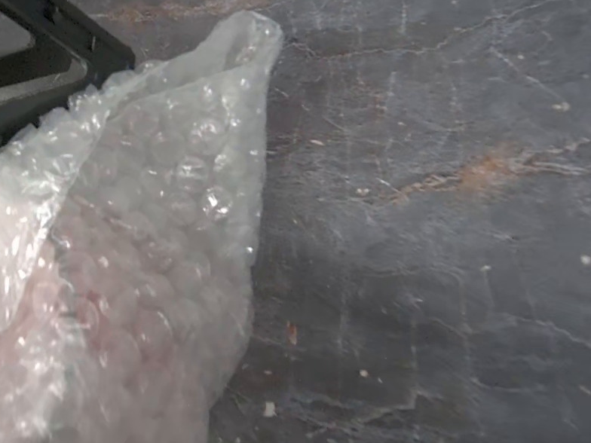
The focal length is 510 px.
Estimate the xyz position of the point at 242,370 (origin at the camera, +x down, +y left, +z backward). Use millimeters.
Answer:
(50, 20, -186)

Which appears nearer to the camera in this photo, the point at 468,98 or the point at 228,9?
the point at 468,98

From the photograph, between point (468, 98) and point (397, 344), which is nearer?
point (397, 344)

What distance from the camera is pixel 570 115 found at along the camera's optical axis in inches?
8.21

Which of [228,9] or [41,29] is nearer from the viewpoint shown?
[41,29]

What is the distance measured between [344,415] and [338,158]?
0.087 metres

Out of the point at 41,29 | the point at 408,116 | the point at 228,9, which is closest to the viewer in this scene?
the point at 41,29

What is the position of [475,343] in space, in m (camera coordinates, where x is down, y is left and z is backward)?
(0.036, -0.052, -0.186)

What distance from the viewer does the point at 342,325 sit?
7.47 inches

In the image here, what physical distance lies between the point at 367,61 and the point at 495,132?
0.172ft

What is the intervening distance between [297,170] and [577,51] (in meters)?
0.101

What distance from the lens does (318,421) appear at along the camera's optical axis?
0.180 m

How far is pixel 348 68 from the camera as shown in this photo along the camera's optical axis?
0.223m

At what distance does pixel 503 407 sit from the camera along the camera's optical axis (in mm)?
179

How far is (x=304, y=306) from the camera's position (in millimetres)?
193

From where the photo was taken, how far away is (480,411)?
0.588ft

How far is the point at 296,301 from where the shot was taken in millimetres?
193

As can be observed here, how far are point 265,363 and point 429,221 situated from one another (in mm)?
73

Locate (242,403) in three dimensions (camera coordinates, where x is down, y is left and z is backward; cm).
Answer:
(6.0, 2.0, -18.2)

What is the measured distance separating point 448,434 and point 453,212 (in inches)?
2.66

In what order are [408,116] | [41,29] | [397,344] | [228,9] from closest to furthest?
[41,29], [397,344], [408,116], [228,9]

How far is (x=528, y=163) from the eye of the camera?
0.669 ft

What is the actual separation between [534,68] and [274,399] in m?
0.144
